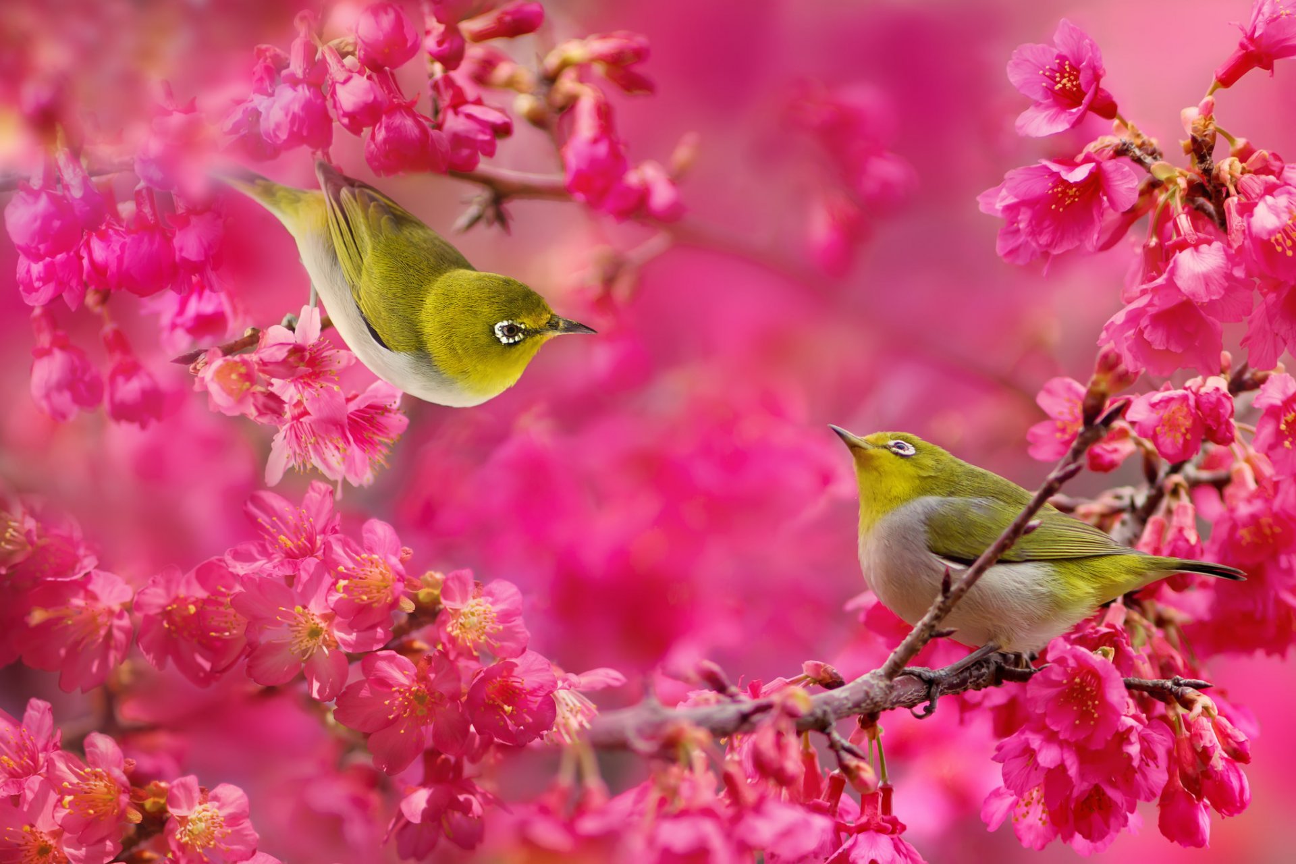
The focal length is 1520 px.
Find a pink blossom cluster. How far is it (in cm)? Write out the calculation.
Position in the image: (305, 401)
Endpoints: (209, 350), (385, 451)
Span in pixels = √((385 − 209)² + (451 − 350)²) = 203 px
Physical span ≈ 5.0 cm
Depth = focal length × physical span ÷ span in pixels = 1520 × 5.0 ÷ 203 = 37.4 cm
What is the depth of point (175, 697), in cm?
47.4
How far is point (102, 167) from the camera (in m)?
0.38
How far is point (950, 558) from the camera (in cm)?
41.1
